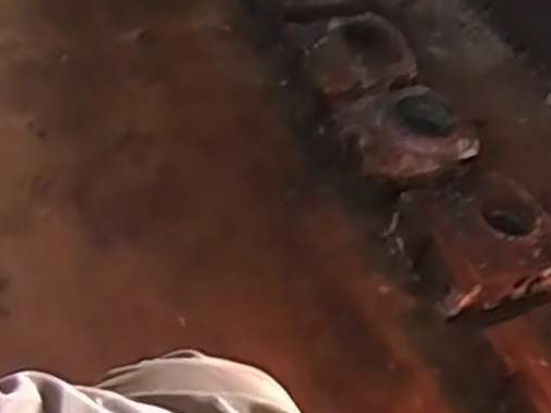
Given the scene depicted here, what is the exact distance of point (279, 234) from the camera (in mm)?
1063

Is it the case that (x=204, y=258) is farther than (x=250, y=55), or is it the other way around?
(x=250, y=55)

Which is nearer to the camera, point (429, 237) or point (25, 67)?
point (429, 237)

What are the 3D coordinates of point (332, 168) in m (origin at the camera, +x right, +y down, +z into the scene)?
(0.072, -0.047, 1.088)

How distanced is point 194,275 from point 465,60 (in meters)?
0.548

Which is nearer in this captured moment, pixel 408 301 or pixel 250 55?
pixel 408 301

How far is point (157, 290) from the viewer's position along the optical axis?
1.028 metres

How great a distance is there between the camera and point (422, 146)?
1111mm

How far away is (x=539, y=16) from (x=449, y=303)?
57.1 cm

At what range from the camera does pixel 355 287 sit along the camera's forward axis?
1.044m

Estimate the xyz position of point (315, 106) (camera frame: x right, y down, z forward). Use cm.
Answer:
(5.4, -13.5, 117.0)

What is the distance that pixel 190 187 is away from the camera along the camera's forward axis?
1.101 meters

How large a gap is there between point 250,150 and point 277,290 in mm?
214

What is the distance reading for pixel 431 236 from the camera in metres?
1.026

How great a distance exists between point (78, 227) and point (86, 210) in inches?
1.05

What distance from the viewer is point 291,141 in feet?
3.774

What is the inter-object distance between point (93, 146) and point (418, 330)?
1.539ft

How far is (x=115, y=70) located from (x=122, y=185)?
18.4 centimetres

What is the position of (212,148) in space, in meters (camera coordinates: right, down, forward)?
(-0.084, -0.078, 1.152)

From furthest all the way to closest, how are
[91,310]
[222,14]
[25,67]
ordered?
[222,14] → [25,67] → [91,310]

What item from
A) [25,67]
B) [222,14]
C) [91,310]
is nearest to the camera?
[91,310]

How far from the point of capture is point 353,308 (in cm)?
103.4

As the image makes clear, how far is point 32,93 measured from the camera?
1.108 metres
